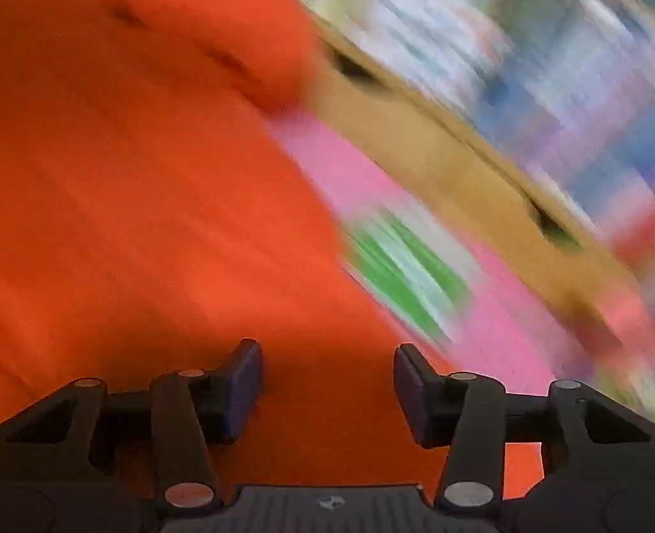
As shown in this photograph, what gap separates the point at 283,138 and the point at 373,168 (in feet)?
0.304

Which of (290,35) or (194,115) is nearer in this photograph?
(194,115)

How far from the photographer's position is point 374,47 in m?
0.402

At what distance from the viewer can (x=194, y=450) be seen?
6.8 centimetres

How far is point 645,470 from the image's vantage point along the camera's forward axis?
54 mm

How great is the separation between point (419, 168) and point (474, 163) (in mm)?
51

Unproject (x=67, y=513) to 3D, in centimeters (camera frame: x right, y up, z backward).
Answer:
(-3.3, -3.2, -4.9)

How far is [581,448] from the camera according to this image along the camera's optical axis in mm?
64

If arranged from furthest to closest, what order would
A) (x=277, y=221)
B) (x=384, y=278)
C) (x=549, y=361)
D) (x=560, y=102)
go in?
(x=560, y=102) > (x=549, y=361) > (x=384, y=278) > (x=277, y=221)

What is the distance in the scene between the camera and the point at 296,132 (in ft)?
1.333

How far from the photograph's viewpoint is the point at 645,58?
14.05 inches

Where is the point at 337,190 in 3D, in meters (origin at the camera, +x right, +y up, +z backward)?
(0.008, 0.058, -0.361)

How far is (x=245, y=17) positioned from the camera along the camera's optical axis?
1.181 ft

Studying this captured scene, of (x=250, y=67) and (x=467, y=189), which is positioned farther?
(x=467, y=189)

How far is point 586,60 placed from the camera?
1.213 ft

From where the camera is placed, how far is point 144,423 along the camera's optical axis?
0.275 feet

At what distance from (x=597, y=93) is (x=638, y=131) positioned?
6.3 cm

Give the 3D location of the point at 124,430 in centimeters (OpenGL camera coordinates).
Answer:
(-4.0, -3.2, -8.4)

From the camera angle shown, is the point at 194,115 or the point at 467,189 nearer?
the point at 194,115

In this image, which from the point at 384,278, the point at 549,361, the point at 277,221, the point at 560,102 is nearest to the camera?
the point at 277,221

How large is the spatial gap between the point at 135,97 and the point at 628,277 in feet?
1.488

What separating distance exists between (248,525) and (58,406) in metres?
0.048

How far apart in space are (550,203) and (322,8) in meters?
0.314
